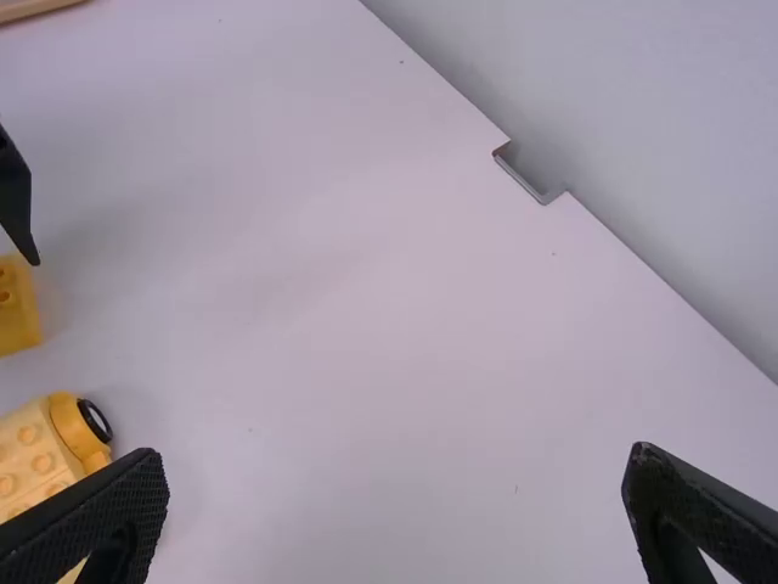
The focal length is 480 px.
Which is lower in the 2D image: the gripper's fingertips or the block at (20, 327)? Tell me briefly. The gripper's fingertips are lower in the 2D image.
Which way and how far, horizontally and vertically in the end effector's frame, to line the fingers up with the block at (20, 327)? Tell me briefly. Move 21 centimeters left and 6 centimeters down.
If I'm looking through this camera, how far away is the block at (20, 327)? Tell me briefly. Around 27 centimeters.
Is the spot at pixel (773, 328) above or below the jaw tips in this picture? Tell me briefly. The spot at pixel (773, 328) appears above the jaw tips in the picture.
